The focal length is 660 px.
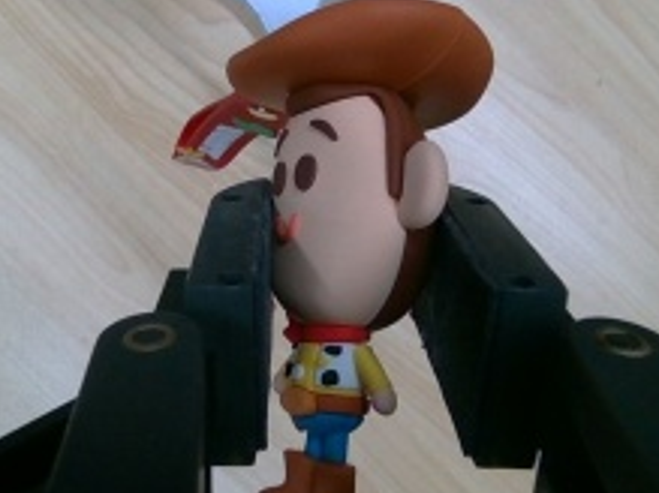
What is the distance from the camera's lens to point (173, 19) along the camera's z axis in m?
0.326

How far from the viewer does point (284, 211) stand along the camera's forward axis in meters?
0.097

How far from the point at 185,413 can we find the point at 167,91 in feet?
0.954

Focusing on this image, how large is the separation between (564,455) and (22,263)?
0.990ft

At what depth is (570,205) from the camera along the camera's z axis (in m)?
0.371

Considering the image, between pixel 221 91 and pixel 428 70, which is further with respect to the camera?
pixel 221 91

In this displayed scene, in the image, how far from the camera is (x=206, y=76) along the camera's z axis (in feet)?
1.084

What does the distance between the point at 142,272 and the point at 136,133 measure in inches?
2.77

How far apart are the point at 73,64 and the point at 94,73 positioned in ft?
0.037

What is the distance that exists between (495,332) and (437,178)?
2.4cm

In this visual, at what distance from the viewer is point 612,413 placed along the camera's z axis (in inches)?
2.47

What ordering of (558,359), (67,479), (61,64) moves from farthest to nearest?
1. (61,64)
2. (558,359)
3. (67,479)

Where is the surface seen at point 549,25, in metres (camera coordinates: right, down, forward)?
(0.122, -0.123, 0.364)

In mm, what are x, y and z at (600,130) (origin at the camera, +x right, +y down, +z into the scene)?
(151, -65, 372)

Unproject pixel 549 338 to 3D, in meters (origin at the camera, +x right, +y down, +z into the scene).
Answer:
(0.025, 0.011, 0.078)

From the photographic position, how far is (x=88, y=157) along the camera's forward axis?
321 millimetres

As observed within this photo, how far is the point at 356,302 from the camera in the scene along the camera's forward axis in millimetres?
93

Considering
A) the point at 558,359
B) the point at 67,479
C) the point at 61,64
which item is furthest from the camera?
the point at 61,64

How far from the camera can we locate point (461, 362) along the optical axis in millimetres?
86

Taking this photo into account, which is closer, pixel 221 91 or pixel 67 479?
pixel 67 479

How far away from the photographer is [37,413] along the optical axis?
32.1cm

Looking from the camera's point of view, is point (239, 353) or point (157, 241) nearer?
point (239, 353)
